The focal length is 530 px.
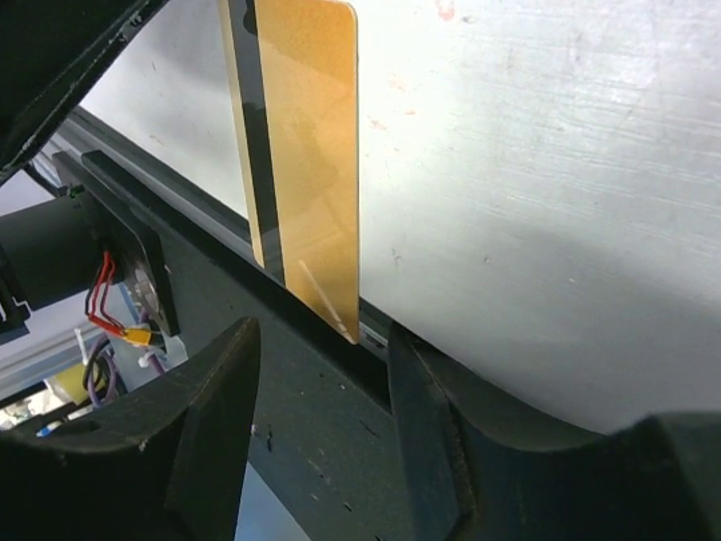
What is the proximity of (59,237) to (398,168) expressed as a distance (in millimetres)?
279

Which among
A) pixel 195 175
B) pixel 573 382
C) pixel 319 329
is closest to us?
pixel 573 382

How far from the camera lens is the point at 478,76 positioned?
81 millimetres

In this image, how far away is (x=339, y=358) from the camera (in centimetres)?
16.5

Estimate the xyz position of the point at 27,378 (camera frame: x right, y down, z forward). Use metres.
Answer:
(-0.401, 0.130, 0.610)

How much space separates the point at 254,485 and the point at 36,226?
207 mm

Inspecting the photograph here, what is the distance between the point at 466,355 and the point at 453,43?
0.201 feet

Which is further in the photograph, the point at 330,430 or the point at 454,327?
the point at 330,430

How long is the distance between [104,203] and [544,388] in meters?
0.283

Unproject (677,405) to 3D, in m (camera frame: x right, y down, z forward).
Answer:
(0.045, 0.019, 0.077)

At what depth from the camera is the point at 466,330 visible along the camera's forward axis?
0.353 feet

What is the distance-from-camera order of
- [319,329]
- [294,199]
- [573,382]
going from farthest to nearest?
[319,329] → [294,199] → [573,382]

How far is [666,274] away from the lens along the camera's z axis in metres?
0.071

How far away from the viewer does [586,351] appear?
8.6 cm

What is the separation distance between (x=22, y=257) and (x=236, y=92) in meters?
0.225

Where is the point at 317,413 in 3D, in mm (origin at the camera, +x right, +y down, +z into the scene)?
(-16, 51, 190)

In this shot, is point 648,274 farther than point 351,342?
No

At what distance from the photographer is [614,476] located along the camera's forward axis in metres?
0.040

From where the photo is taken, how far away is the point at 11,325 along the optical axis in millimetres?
294

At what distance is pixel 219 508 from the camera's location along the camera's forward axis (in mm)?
94

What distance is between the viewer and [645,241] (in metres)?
0.071

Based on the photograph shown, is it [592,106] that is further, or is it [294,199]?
[294,199]

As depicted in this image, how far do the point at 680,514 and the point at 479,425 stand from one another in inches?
1.61
